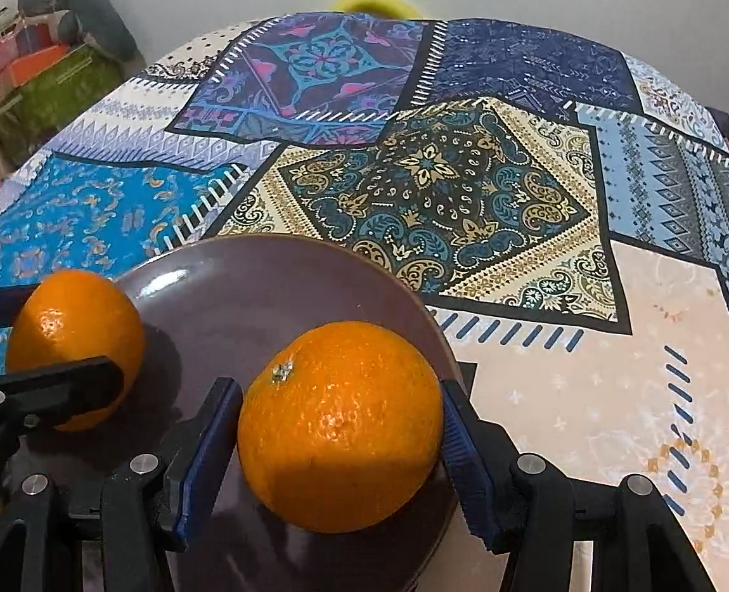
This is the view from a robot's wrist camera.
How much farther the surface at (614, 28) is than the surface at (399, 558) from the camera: 26 in.
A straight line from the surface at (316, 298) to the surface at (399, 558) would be 4 in long.
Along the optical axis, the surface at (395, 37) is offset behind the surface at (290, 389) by 10 in.
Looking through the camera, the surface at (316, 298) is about 7 in away.
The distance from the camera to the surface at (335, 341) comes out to 4 in.
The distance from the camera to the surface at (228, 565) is 4 in.
